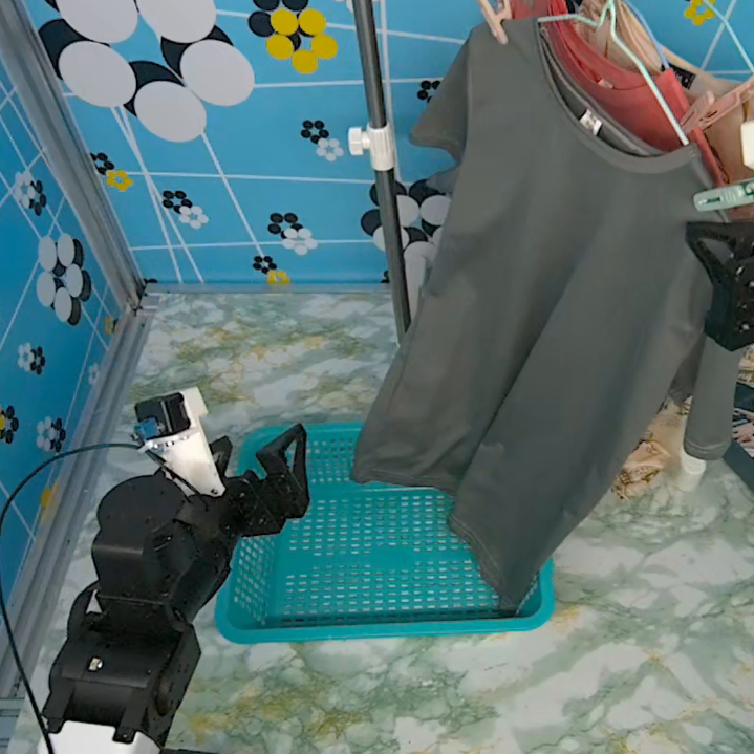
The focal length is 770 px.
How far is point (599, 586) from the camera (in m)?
0.923
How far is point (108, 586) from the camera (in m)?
0.528
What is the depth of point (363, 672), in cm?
86.0
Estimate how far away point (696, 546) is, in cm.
95.2
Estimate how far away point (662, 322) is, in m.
0.601
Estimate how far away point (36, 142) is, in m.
1.007
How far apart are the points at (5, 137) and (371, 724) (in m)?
0.816
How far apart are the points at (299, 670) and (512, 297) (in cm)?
48.0
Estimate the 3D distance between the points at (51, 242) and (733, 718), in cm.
103.5
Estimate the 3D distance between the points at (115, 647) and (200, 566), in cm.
8.5
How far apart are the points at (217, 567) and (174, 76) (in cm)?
67.4
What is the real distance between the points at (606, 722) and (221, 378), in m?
0.687
